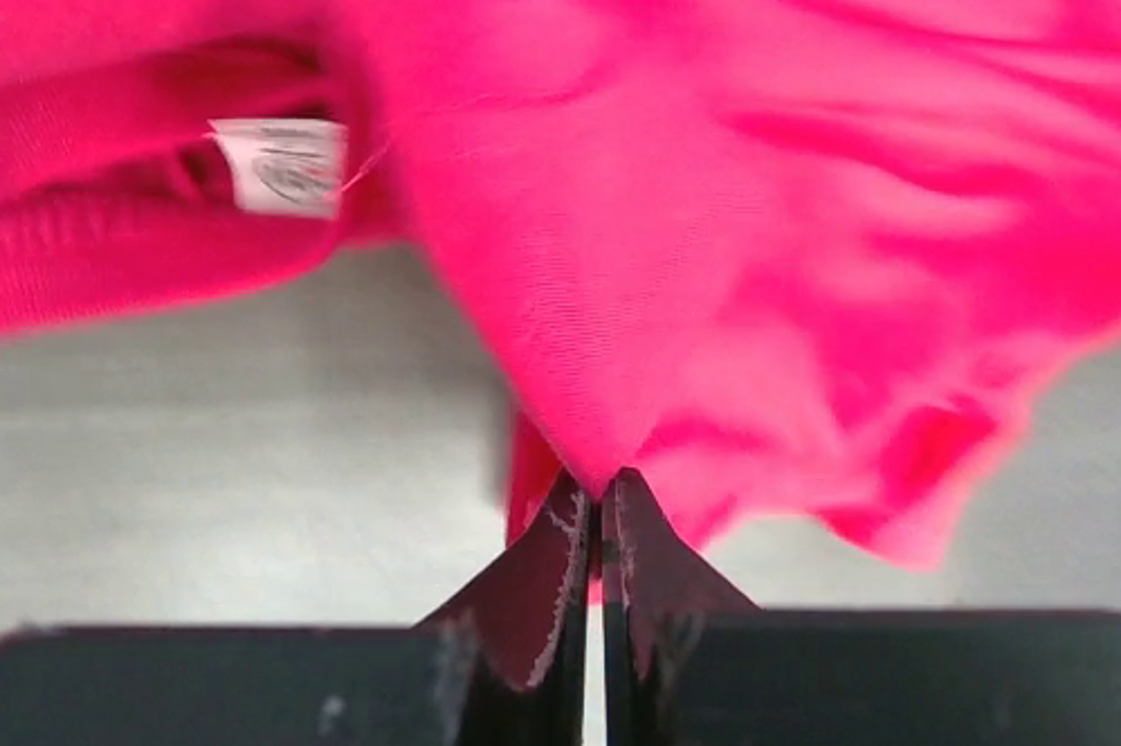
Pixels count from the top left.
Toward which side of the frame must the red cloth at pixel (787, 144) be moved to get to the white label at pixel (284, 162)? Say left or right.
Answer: left
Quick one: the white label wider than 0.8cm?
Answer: yes
